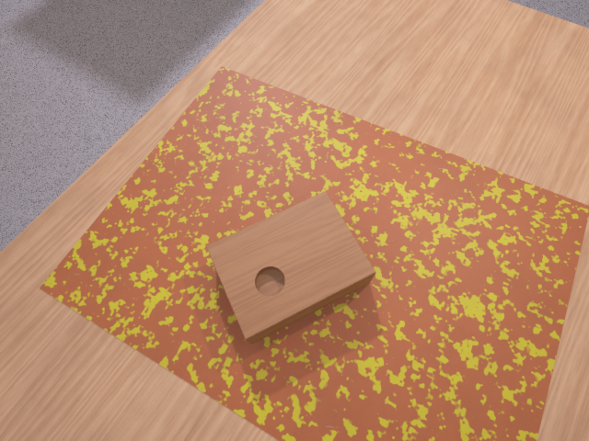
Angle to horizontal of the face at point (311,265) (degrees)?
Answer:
0
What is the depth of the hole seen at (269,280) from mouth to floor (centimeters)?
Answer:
0.8
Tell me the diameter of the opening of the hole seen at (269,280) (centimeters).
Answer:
2.3
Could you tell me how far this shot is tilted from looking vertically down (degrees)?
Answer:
24
